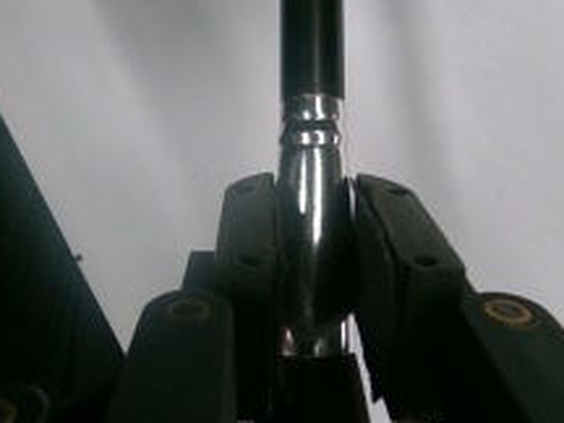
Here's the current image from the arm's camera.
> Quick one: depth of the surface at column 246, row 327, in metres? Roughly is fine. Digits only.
0.07
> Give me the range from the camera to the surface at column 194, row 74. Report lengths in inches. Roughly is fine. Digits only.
8
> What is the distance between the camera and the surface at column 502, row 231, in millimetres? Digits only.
198
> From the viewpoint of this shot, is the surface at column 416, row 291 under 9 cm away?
Yes.
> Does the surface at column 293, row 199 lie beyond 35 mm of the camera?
Yes.
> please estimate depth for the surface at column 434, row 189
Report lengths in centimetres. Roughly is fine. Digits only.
20
